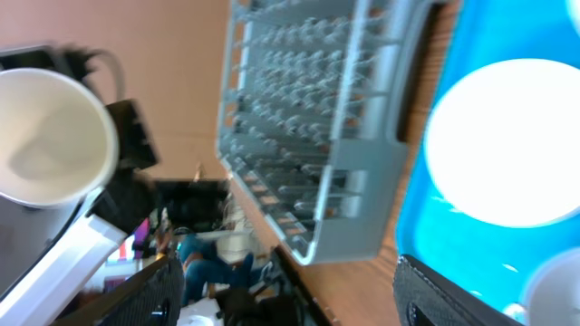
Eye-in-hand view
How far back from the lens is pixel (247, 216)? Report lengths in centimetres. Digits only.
82.2
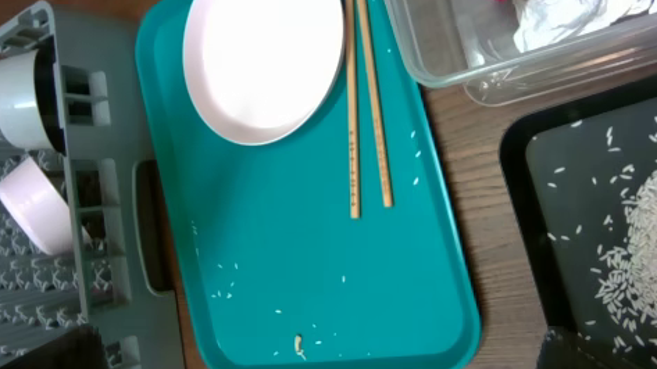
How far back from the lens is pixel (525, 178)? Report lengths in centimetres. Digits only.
31.6
